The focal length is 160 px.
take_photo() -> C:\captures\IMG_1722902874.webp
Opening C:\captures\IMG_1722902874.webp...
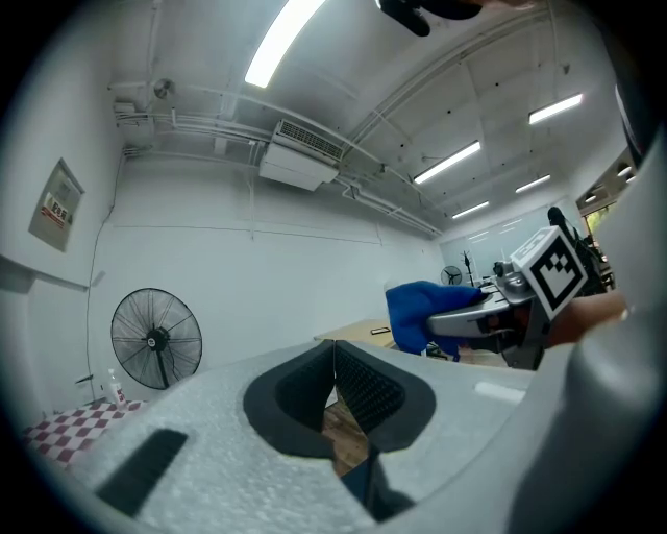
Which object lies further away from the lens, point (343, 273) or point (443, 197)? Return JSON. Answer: {"result": "point (443, 197)"}
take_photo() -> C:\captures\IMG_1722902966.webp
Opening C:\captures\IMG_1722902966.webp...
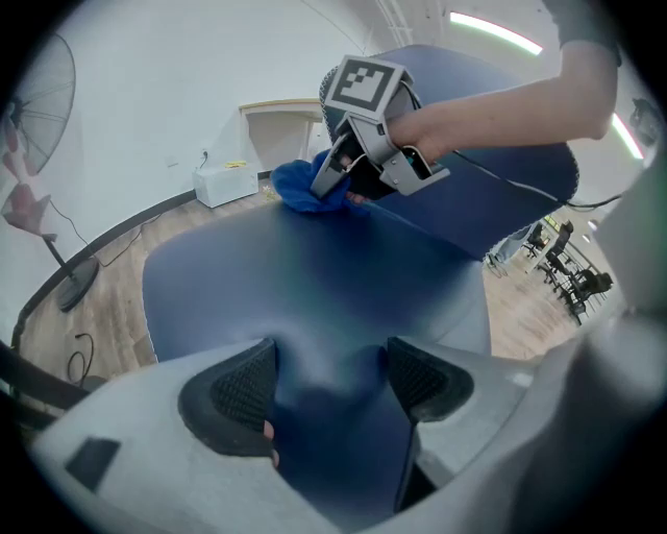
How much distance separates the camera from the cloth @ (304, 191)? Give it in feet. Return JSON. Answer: {"result_ft": 0.7}
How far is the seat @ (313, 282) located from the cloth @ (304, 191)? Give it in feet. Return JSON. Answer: {"result_ft": 0.5}
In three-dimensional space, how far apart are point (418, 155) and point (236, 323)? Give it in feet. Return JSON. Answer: {"result_ft": 0.8}
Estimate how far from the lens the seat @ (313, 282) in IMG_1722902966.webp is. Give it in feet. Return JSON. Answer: {"result_ft": 0.5}
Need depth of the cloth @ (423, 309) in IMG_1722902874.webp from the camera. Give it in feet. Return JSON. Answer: {"result_ft": 0.6}
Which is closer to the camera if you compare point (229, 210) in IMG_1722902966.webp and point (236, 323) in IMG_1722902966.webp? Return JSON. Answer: {"result": "point (236, 323) in IMG_1722902966.webp"}
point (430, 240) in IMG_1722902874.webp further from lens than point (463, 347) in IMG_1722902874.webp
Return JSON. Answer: {"result": true}
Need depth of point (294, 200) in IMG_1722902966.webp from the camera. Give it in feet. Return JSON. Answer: {"result_ft": 0.7}
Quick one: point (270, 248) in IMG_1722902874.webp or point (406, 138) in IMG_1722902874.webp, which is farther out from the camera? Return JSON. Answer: {"result": "point (406, 138) in IMG_1722902874.webp"}
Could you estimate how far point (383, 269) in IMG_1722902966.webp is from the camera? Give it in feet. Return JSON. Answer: {"result_ft": 0.6}
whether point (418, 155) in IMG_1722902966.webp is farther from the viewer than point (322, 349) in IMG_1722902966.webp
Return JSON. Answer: {"result": true}
